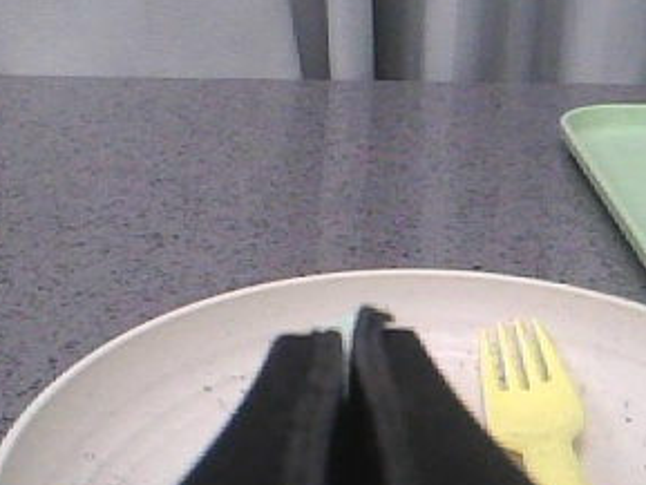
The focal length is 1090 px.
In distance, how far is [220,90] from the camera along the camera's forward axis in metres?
0.630

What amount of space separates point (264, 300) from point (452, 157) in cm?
21.9

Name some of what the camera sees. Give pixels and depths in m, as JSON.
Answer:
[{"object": "cream speckled plate", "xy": [141, 434], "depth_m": 0.291}, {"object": "yellow fork", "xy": [542, 414], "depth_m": 0.298}]

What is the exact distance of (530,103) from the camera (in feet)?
2.008

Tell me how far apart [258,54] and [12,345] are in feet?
1.107

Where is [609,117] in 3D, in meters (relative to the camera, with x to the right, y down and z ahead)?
(0.146, -0.064, 0.553)

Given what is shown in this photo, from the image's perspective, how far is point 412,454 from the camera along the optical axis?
9.1 centimetres

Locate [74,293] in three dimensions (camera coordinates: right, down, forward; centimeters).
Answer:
(-8.6, 1.7, 38.5)

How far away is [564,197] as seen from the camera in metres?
0.473

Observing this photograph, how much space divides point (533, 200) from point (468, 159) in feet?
0.178

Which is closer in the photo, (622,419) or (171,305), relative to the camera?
(622,419)

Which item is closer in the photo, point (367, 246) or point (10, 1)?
point (367, 246)

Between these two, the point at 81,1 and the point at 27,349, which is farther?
the point at 81,1

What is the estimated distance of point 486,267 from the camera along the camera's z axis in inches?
16.10

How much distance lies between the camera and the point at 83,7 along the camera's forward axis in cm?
64.2

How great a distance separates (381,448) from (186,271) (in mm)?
311

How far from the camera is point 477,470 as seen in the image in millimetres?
88

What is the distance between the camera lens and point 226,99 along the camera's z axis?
61.0cm
